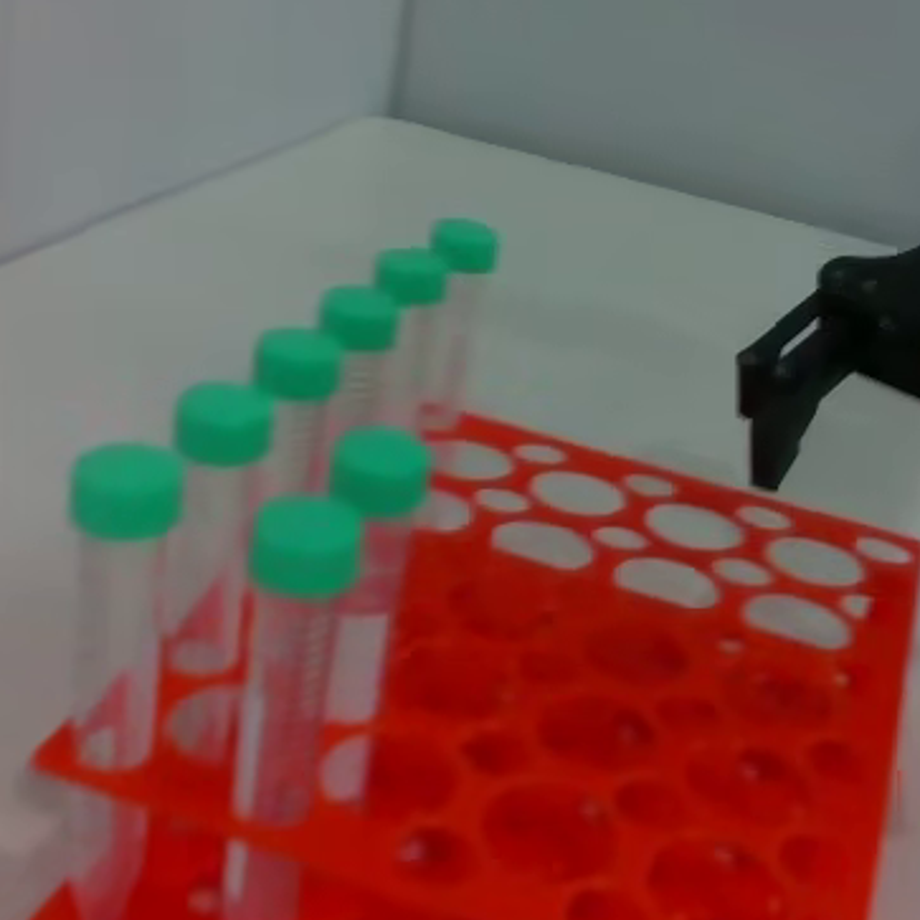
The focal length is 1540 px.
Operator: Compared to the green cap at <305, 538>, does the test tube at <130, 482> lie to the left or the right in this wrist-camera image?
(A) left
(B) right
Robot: (A)
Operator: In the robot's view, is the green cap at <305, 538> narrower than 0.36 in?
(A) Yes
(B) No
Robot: (B)
